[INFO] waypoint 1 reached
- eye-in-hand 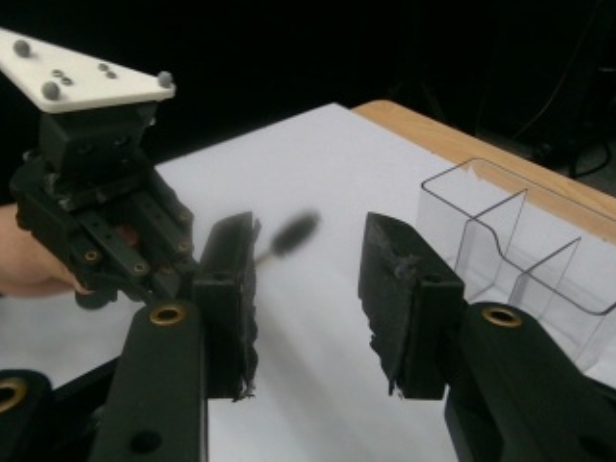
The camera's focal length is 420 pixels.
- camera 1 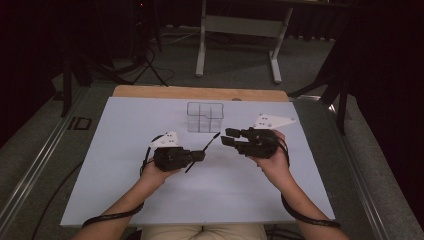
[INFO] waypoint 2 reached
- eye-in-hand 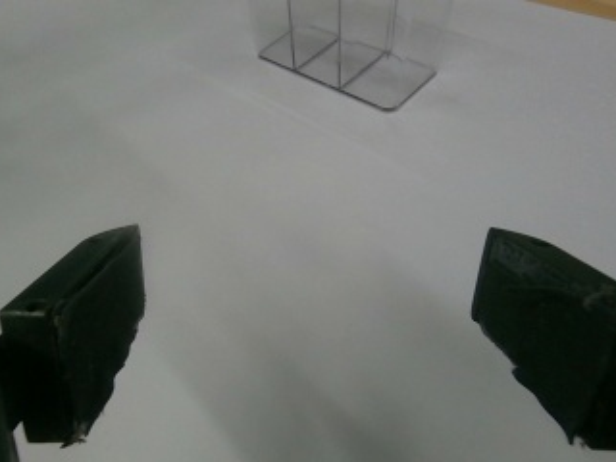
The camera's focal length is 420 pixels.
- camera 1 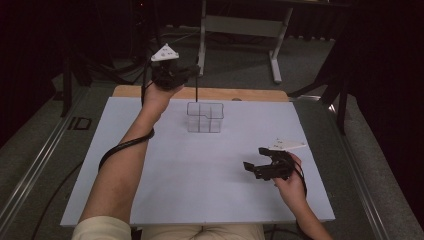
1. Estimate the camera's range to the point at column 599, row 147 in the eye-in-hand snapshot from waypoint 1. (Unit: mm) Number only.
1665
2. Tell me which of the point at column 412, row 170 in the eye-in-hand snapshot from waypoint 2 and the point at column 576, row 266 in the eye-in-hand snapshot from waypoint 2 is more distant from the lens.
point at column 412, row 170 in the eye-in-hand snapshot from waypoint 2
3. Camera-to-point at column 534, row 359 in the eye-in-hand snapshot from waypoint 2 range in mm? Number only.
81
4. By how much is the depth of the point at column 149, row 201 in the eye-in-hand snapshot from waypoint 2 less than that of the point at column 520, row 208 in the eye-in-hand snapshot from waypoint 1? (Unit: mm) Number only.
58
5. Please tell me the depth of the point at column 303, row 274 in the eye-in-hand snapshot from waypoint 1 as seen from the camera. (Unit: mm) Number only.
380
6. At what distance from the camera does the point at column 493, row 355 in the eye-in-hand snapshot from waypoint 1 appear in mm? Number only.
63
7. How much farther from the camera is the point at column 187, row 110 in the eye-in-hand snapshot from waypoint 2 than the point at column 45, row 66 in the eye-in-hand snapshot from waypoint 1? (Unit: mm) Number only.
117
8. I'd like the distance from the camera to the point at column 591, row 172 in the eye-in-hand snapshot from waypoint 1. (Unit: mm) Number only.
1570
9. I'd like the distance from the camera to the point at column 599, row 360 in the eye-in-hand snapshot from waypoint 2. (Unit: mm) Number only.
69
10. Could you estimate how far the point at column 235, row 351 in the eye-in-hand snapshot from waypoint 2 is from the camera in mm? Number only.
189
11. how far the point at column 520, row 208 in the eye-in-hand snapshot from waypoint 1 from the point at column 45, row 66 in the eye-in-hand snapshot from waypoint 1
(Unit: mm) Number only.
298
